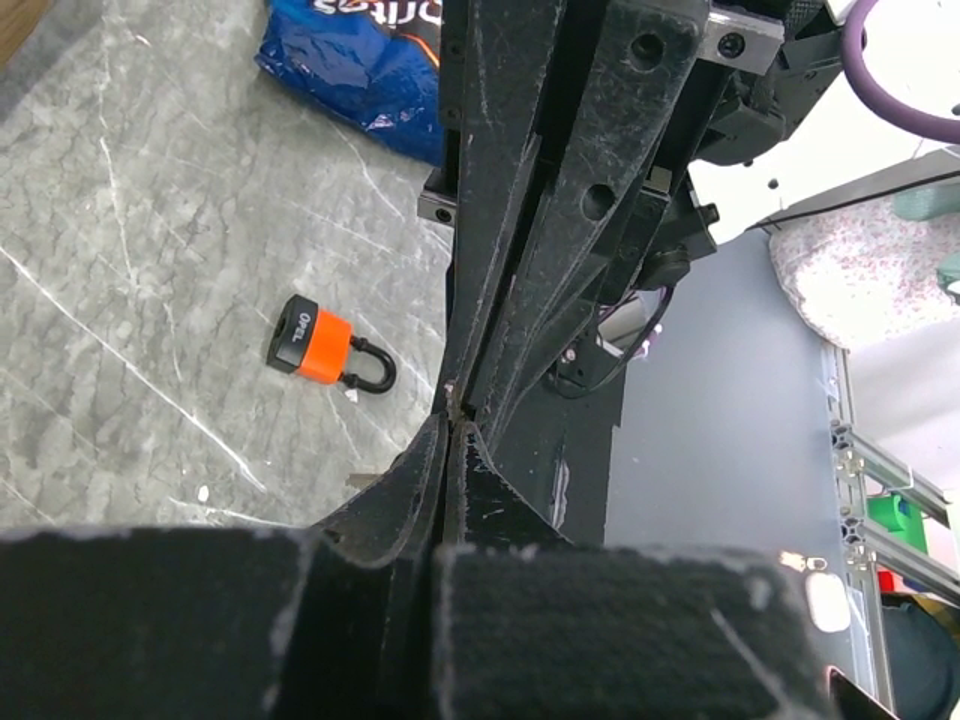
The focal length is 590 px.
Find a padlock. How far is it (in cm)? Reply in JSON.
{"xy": [311, 344], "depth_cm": 35.0}
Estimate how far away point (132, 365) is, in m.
0.312
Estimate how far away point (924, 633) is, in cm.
74.8
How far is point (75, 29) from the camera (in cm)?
35.0
